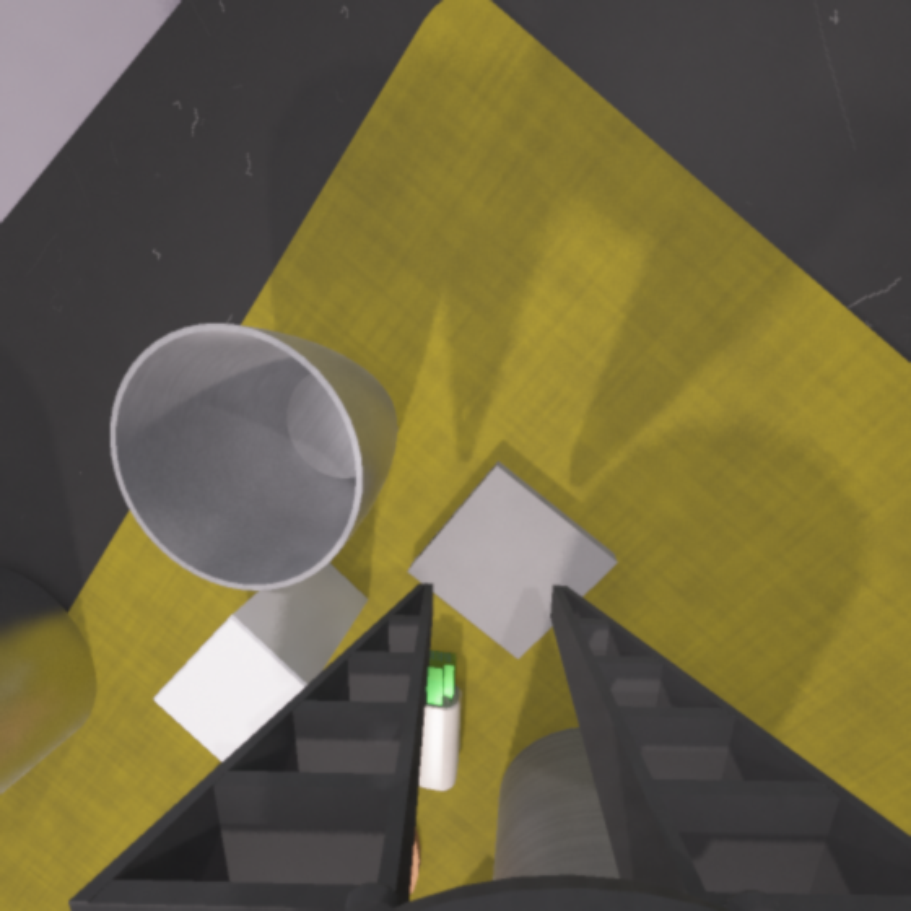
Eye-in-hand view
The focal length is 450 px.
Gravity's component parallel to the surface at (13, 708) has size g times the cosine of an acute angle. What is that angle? 0 deg
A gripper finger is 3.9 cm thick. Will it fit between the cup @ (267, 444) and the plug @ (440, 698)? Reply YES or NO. YES
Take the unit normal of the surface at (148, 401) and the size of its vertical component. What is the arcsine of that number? 3 deg
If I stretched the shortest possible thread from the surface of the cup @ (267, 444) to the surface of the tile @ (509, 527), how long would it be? 2.7 cm
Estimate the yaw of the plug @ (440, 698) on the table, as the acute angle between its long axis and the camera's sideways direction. 88 deg
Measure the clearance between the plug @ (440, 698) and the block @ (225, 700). 2.7 cm
